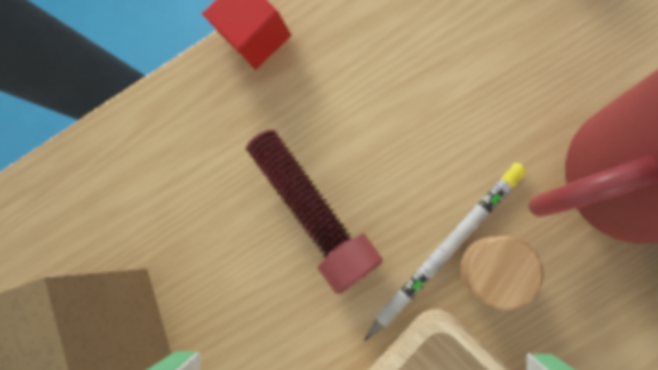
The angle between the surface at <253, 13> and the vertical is 90°.
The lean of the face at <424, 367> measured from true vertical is 90°.
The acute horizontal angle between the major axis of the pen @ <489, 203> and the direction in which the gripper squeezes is 48°.
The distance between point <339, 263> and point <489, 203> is 86 mm.
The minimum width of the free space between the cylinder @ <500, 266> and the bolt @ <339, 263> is 42 mm.
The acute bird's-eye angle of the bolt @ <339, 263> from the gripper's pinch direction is 53°.
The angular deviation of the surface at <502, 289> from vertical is 90°.
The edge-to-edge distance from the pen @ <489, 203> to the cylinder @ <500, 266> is 4 mm.
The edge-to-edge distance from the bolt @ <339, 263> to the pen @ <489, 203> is 17 mm.
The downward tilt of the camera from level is 78°.
